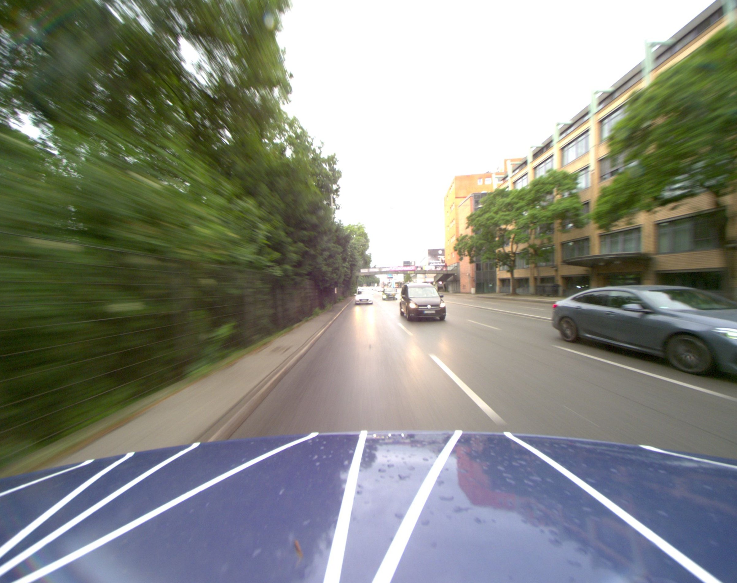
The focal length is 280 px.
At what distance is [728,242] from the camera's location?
18.9m

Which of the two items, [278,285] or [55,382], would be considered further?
[278,285]

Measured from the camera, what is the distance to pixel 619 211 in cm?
1732

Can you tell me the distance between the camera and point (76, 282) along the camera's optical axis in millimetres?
3532

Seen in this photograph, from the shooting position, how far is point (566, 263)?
3081 centimetres

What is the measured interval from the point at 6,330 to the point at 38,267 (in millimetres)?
987

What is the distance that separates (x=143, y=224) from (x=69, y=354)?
2.00 m

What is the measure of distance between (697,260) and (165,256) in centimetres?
3276

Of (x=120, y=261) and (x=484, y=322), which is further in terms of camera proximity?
(x=484, y=322)

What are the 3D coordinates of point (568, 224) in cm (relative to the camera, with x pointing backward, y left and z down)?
(-3591, -2536, -842)

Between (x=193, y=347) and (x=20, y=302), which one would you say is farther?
(x=193, y=347)

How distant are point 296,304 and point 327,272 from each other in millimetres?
4744

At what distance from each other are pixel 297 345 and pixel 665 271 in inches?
1233

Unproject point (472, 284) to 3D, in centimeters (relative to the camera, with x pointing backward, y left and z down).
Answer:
(-5556, -2037, -137)

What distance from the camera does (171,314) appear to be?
14.7 ft

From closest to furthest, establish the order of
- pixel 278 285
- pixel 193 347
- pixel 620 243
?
pixel 193 347 → pixel 278 285 → pixel 620 243

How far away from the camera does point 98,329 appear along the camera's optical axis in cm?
408

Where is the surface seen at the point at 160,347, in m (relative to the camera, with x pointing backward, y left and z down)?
(-5.30, 3.99, 1.07)

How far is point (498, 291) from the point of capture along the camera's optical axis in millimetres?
54230

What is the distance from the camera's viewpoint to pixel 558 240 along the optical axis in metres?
36.8

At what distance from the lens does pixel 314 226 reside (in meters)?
10.5

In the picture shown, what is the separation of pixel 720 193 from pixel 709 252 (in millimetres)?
8740

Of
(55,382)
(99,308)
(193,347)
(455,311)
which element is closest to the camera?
(55,382)
